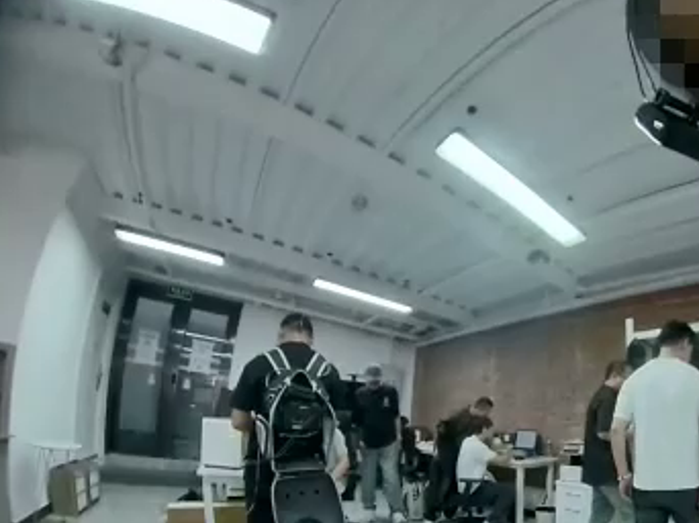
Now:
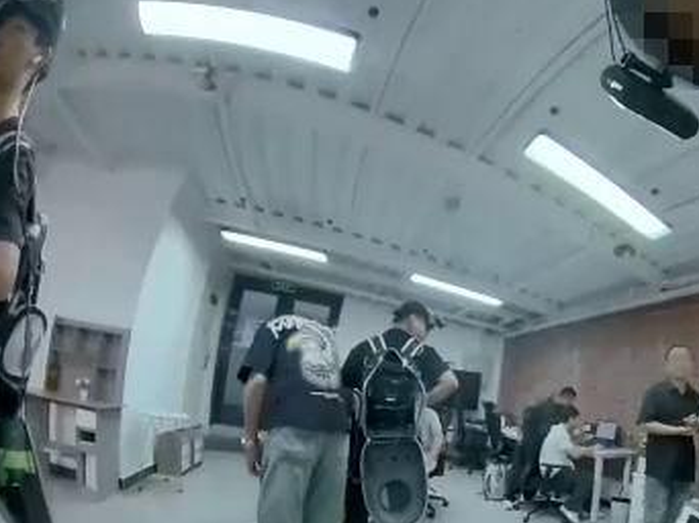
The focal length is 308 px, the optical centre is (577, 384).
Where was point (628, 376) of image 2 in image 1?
[545, 384]
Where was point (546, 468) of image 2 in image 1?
[465, 484]
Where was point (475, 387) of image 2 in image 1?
[389, 400]
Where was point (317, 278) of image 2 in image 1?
[216, 284]
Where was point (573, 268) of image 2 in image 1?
[487, 274]
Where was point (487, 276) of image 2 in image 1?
[396, 282]
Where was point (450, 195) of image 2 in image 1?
[358, 194]
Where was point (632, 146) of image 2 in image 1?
[550, 150]
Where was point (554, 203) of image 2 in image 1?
[468, 206]
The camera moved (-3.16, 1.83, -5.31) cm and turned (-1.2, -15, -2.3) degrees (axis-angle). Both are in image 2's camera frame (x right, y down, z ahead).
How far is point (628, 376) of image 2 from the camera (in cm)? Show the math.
In image 1: (545, 384)
Lens distortion: small
With the camera's turn undone = (545, 384) rotated by (1.2, 15, 2.3) degrees = (626, 378)
Shift in x = 626 − 628 = -2 px, too small to triangulate
Depth ≈ 378.7 cm
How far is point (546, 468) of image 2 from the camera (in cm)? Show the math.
In image 1: (465, 484)
Lens distortion: small
With the camera's turn undone = (465, 484) rotated by (1.2, 15, 2.3) degrees = (547, 469)
Shift in x = 547 − 546 = 1 px, too small to triangulate
Depth ≈ 298.1 cm
